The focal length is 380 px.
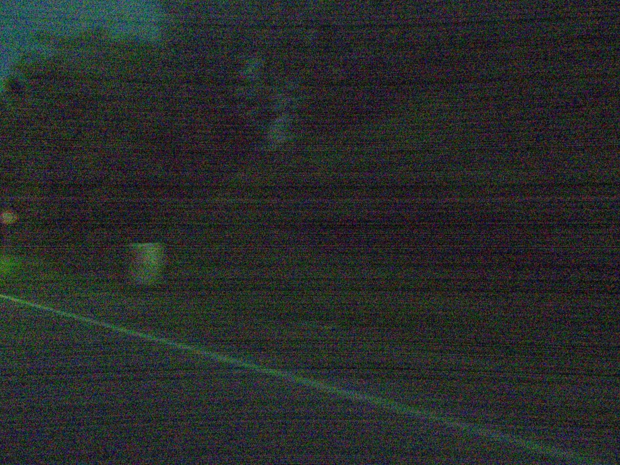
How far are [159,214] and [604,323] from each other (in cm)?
1694

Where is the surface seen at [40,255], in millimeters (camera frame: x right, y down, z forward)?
(-16614, 1390, 23080)

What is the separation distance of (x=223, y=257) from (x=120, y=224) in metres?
8.65

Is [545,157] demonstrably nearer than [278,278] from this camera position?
Yes

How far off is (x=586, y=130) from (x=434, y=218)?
2514 millimetres

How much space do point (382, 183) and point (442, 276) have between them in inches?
81.9

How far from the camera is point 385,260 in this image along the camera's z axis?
8.38 metres

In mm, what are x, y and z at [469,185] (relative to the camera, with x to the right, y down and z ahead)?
(2486, -699, 6026)

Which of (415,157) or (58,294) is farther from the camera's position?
(58,294)

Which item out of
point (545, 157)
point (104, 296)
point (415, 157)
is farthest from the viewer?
point (104, 296)

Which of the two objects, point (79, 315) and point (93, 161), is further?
point (93, 161)

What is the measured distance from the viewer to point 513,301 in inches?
251

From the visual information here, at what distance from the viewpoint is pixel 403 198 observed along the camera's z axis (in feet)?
25.5

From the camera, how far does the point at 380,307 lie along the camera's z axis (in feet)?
23.1

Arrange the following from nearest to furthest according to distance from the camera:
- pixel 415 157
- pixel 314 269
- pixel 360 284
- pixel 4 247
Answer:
pixel 415 157 → pixel 360 284 → pixel 314 269 → pixel 4 247

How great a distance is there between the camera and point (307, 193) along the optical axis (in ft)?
38.0

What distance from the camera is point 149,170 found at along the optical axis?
16.5m

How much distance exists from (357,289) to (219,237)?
857 centimetres

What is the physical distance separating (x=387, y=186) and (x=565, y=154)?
2777mm

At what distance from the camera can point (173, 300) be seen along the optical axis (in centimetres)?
973

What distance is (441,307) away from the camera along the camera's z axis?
6.70 m

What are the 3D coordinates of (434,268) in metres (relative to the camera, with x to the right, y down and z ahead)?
(2.50, 0.70, 7.71)

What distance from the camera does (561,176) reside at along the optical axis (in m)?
5.69
